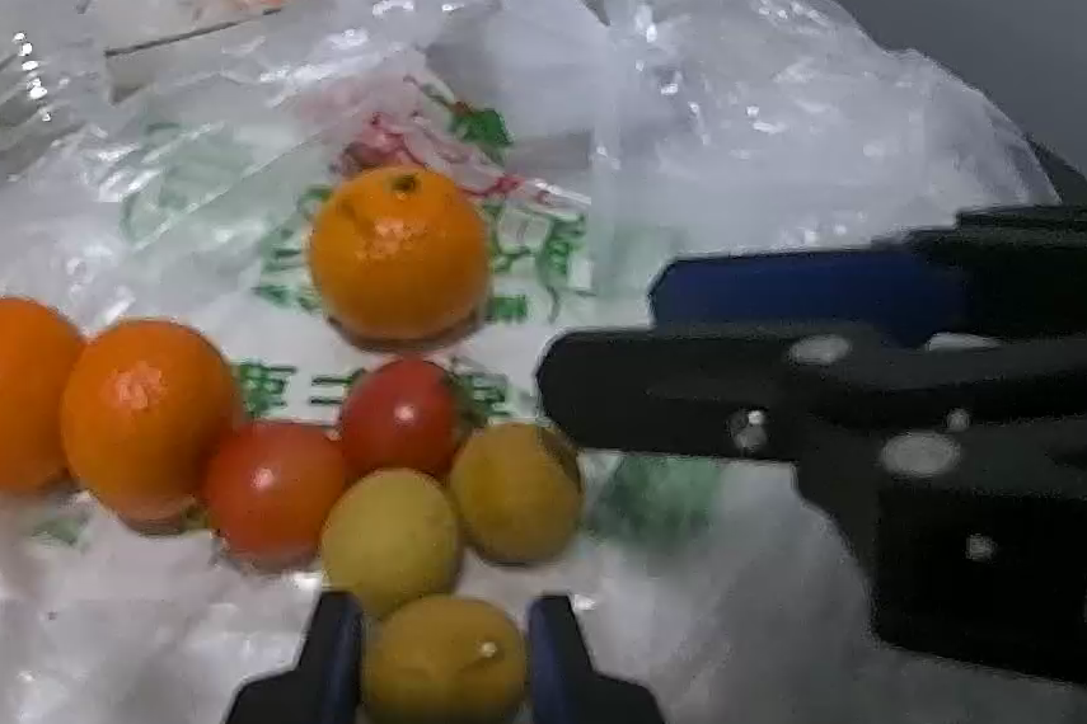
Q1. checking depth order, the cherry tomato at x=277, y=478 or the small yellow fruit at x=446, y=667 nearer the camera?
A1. the small yellow fruit

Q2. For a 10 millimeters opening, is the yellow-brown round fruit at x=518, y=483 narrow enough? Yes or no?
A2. no

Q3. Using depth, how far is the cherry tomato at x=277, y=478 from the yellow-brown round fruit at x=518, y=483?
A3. 42 millimeters

